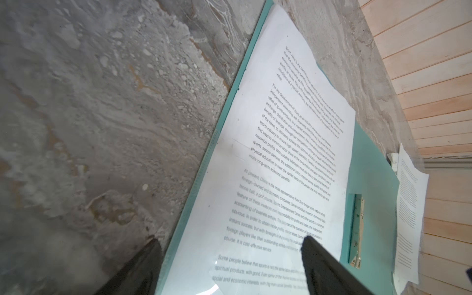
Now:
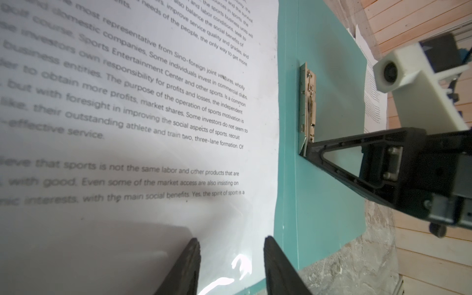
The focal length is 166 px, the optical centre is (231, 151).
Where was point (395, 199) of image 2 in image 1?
moved
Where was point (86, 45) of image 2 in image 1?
[274, 206]
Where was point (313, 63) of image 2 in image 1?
[366, 187]
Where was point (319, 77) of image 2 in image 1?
[369, 198]
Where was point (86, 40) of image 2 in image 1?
[274, 204]
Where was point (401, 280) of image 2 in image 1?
out of view
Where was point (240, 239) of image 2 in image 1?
out of view
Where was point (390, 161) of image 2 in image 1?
moved
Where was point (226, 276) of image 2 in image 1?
out of view
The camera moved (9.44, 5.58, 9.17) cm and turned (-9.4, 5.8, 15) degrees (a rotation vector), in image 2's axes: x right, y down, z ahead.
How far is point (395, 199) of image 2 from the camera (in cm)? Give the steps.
Same point in image 1: it moved, so can't triangulate
Depth by eye ≈ 13.6 cm
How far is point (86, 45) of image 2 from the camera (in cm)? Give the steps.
Same point in image 1: (274, 206)
Lens distortion: small, but non-square pixels can throw off triangulation
Depth by eye ≈ 7.2 cm
